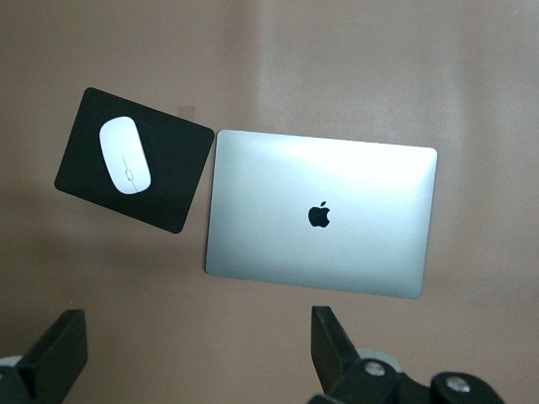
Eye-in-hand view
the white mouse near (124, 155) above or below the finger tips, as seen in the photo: Above
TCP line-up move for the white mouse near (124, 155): Left by 13.3 cm, up by 4.9 cm
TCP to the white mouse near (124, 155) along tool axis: 38.7 cm
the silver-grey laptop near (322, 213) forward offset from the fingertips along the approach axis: 37.2 cm
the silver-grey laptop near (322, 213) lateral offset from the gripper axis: Right by 14.6 cm
